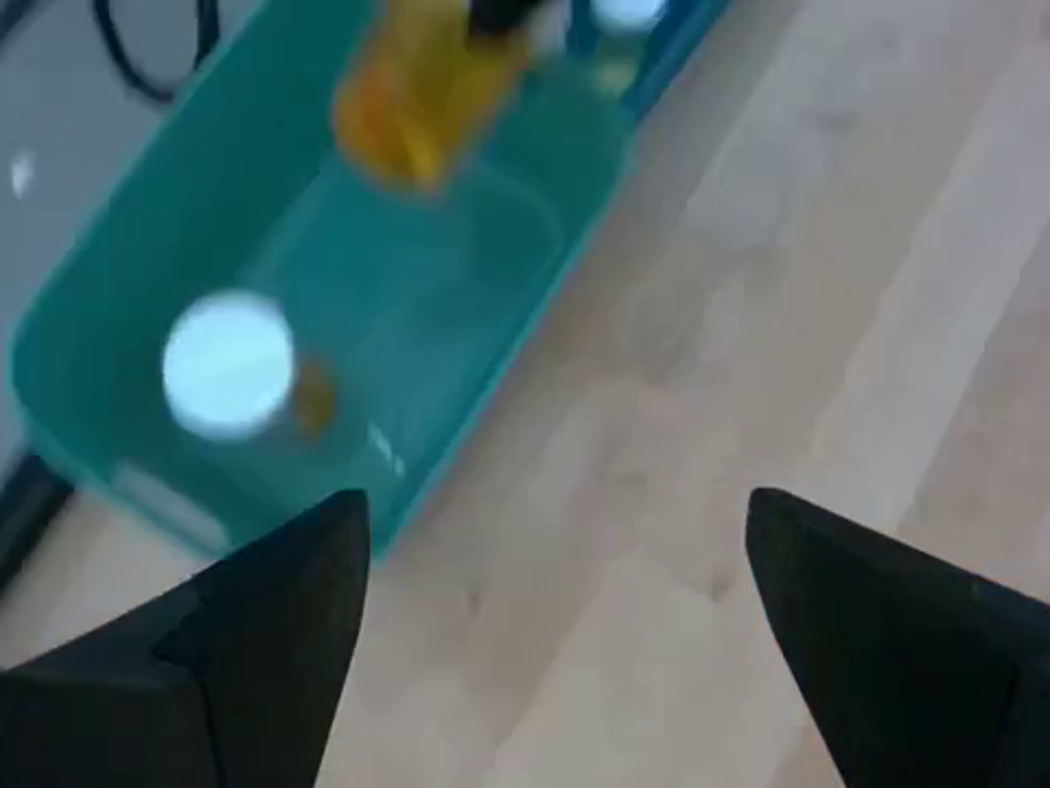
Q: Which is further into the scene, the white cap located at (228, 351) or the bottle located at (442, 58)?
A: the white cap
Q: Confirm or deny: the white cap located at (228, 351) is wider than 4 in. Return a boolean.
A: false
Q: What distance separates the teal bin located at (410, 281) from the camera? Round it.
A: 31 cm
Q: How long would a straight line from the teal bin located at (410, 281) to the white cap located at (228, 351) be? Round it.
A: 10 cm
